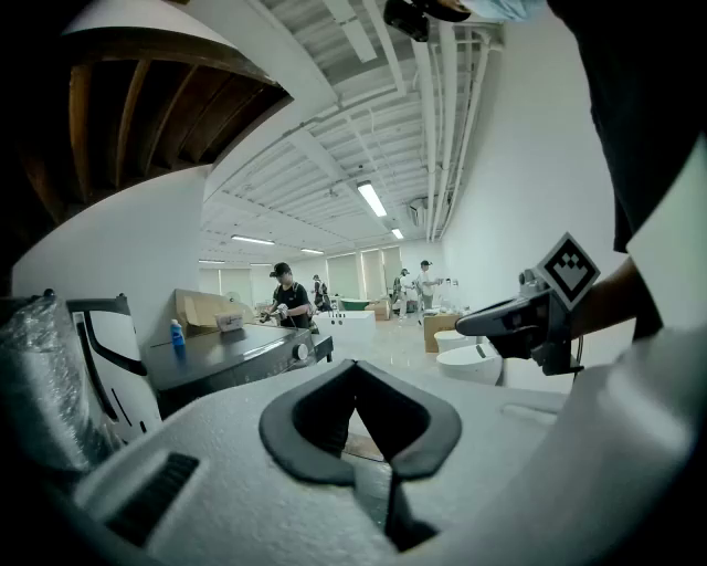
From the camera, how far is the spot at (248, 187)?
1: 3.48m 2: 2.11m
2

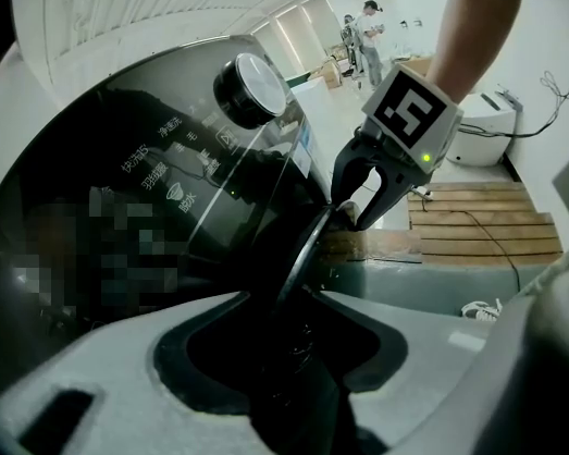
From the camera, how far is the spot at (141, 150)?
1: 0.02m 2: 0.06m 3: 0.01m 4: 0.03m
2

